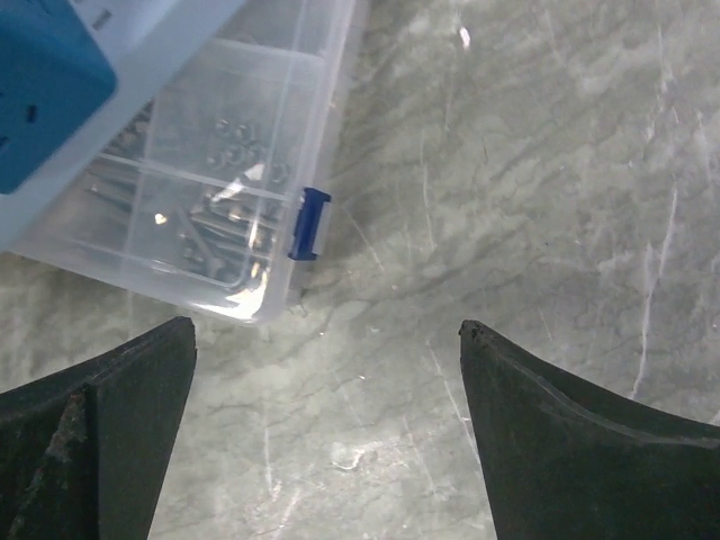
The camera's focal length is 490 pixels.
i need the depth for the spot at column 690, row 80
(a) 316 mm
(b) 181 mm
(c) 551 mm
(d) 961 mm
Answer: b
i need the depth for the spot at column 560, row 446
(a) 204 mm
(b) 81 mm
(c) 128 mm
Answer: b
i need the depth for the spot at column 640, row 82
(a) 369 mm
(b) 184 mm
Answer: b
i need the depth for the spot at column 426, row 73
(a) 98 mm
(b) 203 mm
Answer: b
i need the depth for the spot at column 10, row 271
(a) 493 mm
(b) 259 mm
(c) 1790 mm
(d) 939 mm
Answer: b
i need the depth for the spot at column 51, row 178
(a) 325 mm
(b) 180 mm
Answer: b
